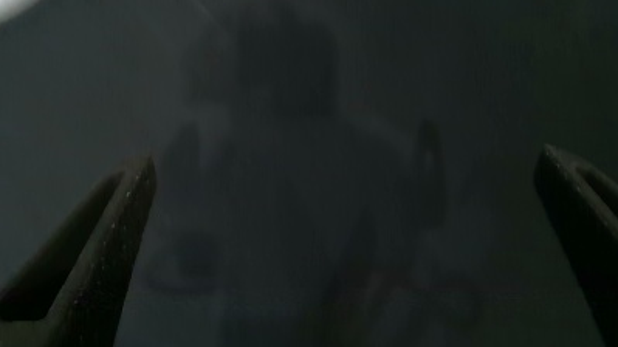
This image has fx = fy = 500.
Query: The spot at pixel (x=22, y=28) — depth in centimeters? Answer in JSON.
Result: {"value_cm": 19.7}
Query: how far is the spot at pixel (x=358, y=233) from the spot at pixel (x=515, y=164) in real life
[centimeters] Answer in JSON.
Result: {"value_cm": 7.5}
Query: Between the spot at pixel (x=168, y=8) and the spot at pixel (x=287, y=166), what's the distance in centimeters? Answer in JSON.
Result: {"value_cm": 7.9}
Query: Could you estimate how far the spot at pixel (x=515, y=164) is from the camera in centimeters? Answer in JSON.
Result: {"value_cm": 22.3}
